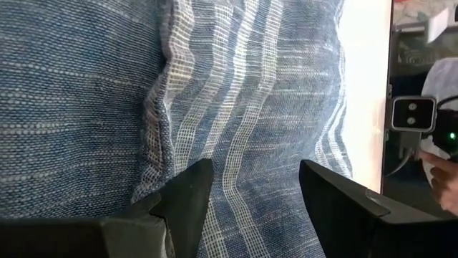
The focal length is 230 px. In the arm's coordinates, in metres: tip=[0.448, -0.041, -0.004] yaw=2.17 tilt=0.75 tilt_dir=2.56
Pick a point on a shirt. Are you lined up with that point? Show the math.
Shirt: pixel (250, 143)
Spot straight below the gripper: (231, 166)
Offset right in the image ≈ 0.013 m
Offset up in the image ≈ 0.010 m
Image right, in the arm's axes = (cos(yaw), sin(yaw)) = (cos(2.17), sin(2.17)) = (-0.564, 0.826)
Image up, in the arm's axes = (-sin(yaw), cos(yaw)) = (-0.826, -0.564)
Move = offset right × image right + offset up × image up = 0.013 × (-0.564, 0.826) + 0.010 × (-0.826, -0.564) = (-0.016, 0.005) m
Target = tip + move = (0.448, -0.041) + (-0.016, 0.005) = (0.432, -0.036) m
Distance to move = √((-0.016)² + 0.005²) = 0.017 m
Lined up (within 0.02 m)? 0.017 < 0.02, so yes
